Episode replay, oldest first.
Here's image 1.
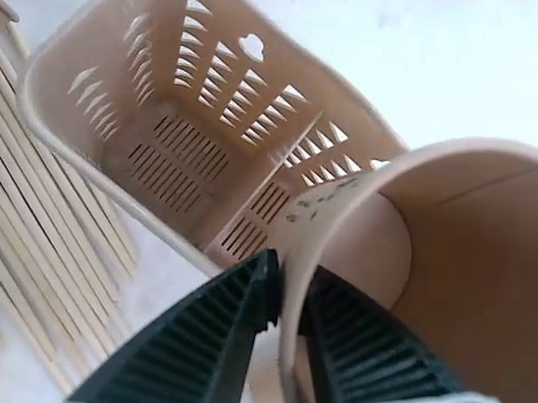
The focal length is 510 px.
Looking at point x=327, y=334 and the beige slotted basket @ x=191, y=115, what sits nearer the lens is point x=327, y=334.
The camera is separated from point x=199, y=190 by 12 inches.
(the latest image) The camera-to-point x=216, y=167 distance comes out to 12 inches.
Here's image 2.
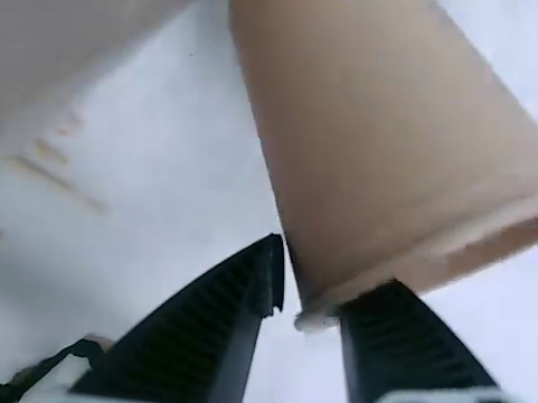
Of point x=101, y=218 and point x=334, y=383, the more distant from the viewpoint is point x=334, y=383.
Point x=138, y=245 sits 9 inches from the camera.
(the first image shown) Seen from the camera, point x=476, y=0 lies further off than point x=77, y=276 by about 3 inches.
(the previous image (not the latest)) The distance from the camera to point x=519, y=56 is 15 inches.
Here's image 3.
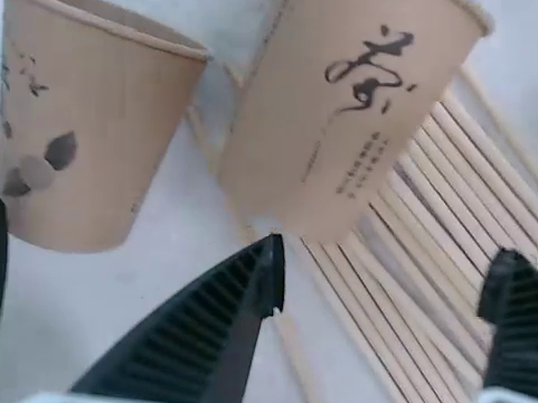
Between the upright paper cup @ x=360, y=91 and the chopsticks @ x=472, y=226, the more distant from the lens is the chopsticks.
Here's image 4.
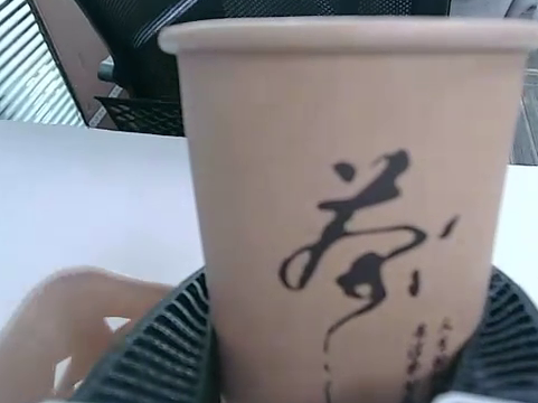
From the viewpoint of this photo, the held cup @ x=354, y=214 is 3 inches away.
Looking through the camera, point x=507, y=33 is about 3 inches away.
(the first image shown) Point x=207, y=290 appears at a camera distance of 4 inches.
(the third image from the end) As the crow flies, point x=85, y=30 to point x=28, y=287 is 5 inches.
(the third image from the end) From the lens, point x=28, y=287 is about 10 inches away.
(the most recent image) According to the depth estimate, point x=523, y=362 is 3 inches from the camera.
